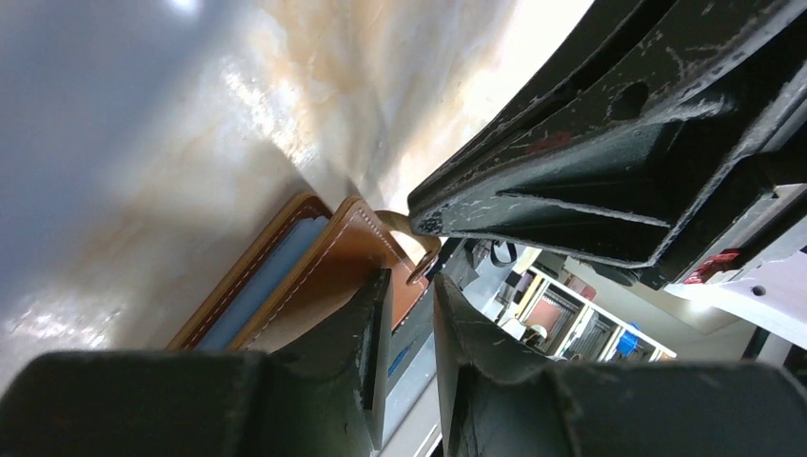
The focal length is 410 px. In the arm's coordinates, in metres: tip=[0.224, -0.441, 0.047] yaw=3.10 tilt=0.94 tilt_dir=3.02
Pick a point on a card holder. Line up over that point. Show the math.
Card holder: at (318, 251)
Spot straight below the gripper: (396, 273)
Offset right in the image ≈ -0.022 m
Offset up in the image ≈ 0.034 m
Image right, in the arm's axes = (cos(yaw), sin(yaw)) = (cos(3.10), sin(3.10)) = (-0.999, 0.042)
Image up, in the arm's axes = (-sin(yaw), cos(yaw)) = (-0.042, -0.999)
Move = offset right × image right + offset up × image up = -0.022 × (-0.999, 0.042) + 0.034 × (-0.042, -0.999) = (0.021, -0.035) m
Goal = tip + move = (0.224, -0.441) + (0.021, -0.035) = (0.245, -0.476) m
Distance to move = √(0.021² + (-0.035)²) = 0.041 m
Lined up already (within 0.02 m)? 0.041 ≥ 0.02, so no
